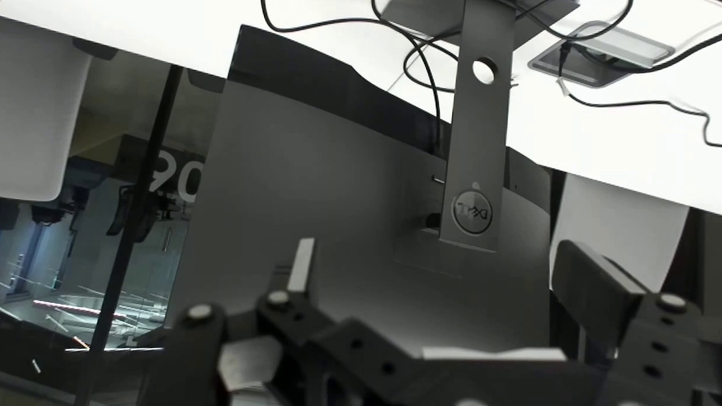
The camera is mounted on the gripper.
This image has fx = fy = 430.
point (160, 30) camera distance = 91 centimetres
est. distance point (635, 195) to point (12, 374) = 510 centimetres
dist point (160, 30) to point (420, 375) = 101 centimetres
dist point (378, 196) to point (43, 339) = 483 centimetres
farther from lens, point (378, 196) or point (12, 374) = point (12, 374)
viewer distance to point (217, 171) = 48 centimetres
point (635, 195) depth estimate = 133 centimetres
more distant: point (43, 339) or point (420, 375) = point (43, 339)
